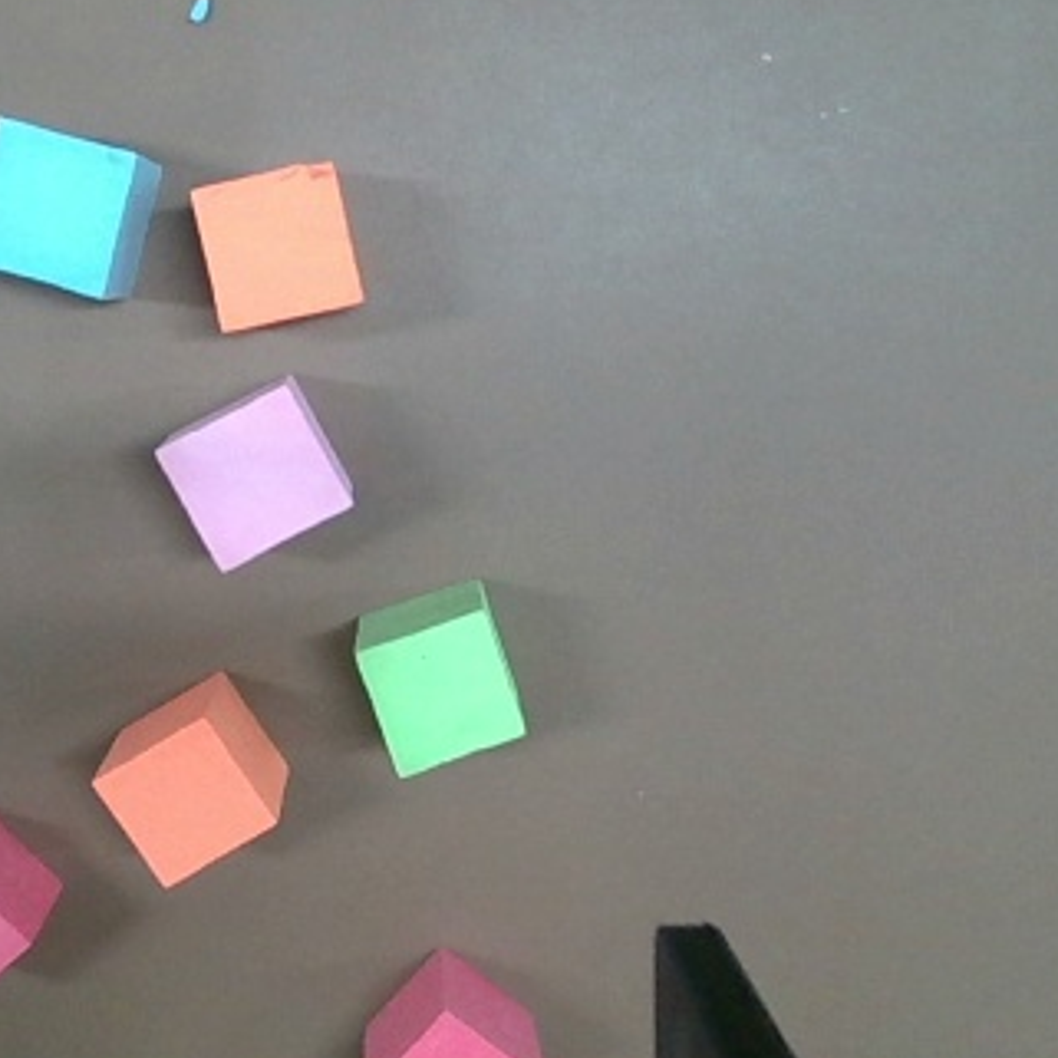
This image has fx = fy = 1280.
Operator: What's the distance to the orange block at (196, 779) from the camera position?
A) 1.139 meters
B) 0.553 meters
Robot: B)
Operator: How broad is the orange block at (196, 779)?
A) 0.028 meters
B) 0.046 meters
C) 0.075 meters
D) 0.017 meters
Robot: C)
